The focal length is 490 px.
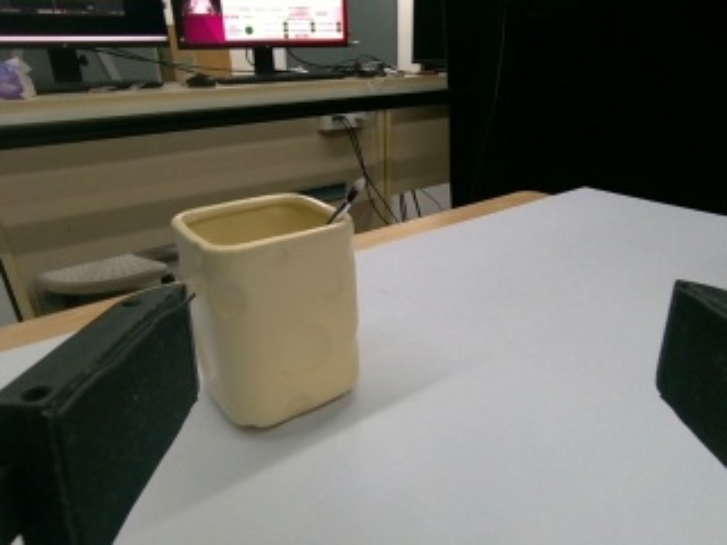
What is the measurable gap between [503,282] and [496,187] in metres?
1.298

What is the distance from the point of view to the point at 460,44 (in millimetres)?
1470

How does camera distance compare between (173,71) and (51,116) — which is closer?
(51,116)

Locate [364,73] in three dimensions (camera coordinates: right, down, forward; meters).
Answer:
(0.004, -0.703, 1.740)

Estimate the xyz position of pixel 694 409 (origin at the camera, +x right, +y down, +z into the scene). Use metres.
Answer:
(0.058, 0.024, 0.084)

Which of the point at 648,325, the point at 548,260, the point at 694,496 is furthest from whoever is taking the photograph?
the point at 548,260

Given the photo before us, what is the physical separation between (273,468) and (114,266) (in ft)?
5.843

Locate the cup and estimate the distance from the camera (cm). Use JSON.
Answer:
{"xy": [269, 307], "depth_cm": 24.4}

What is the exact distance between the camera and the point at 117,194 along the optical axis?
4.384 ft

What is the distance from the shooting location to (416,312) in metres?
0.395

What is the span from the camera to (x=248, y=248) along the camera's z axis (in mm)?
227

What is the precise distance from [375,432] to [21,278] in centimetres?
133.0

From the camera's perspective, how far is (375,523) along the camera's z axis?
0.216 metres

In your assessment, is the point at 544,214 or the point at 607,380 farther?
the point at 544,214

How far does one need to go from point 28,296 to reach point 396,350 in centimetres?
129.7

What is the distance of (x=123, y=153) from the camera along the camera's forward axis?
131.1 centimetres

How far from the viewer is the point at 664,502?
21.7 cm

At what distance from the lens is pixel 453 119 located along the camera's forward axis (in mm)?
1572
